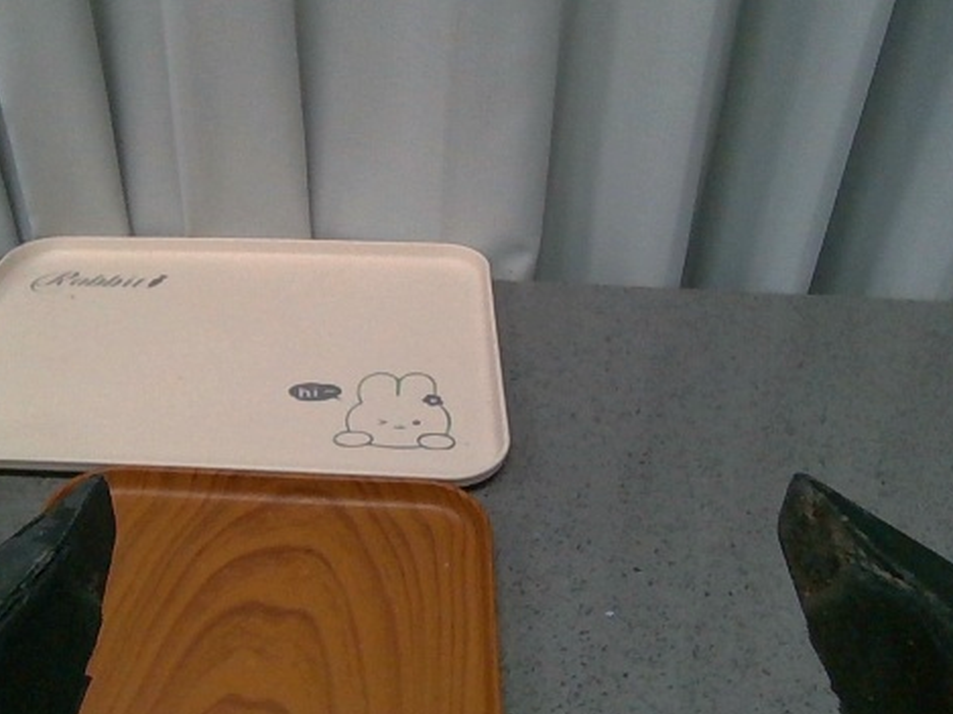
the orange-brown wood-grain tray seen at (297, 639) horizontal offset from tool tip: 3.7 centimeters to the left
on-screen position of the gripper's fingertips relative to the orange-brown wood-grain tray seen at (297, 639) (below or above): above
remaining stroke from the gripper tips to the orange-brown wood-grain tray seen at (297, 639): 15.4 centimeters
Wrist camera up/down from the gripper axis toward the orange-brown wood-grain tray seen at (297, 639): down
